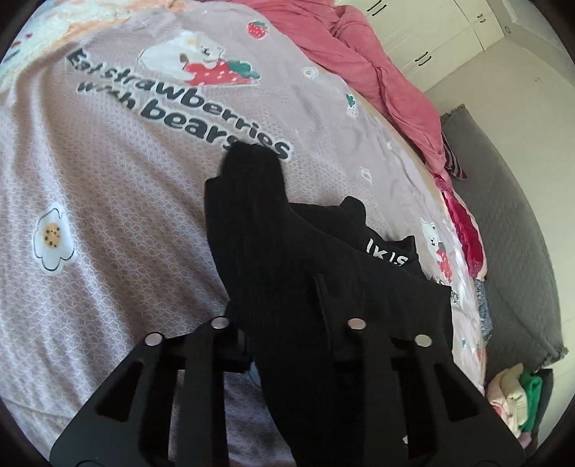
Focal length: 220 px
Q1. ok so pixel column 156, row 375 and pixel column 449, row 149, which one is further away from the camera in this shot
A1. When pixel column 156, row 375 and pixel column 449, row 149 are compared by camera distance, the farther is pixel column 449, row 149.

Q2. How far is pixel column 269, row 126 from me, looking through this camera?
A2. From the viewpoint of this photo, pixel column 269, row 126 is 20.7 centimeters away.

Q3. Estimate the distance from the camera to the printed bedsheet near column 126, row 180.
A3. Looking through the camera, the printed bedsheet near column 126, row 180 is about 10.5 centimeters away.

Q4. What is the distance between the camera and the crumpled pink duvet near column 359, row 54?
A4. From the viewpoint of this photo, the crumpled pink duvet near column 359, row 54 is 65.8 centimeters away.

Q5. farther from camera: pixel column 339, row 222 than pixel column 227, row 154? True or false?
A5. true

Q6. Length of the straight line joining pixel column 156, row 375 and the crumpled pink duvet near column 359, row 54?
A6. The actual distance between pixel column 156, row 375 and the crumpled pink duvet near column 359, row 54 is close to 102.9 centimeters.

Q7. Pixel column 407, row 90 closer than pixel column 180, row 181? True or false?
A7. false

